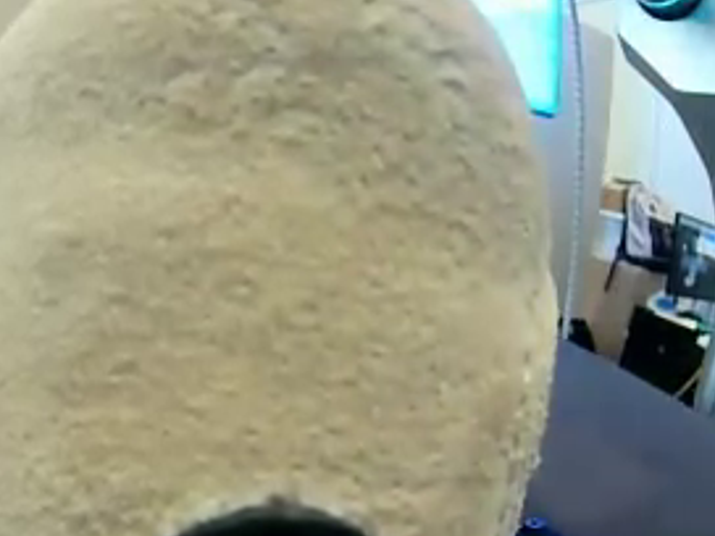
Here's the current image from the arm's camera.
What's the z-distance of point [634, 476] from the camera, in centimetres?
23.0cm
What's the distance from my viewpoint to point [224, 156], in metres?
0.059m
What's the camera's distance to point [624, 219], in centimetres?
288.7cm
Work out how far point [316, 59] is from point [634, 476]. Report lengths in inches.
9.8in
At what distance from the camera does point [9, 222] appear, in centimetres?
5.3cm
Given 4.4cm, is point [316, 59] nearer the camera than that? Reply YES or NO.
NO
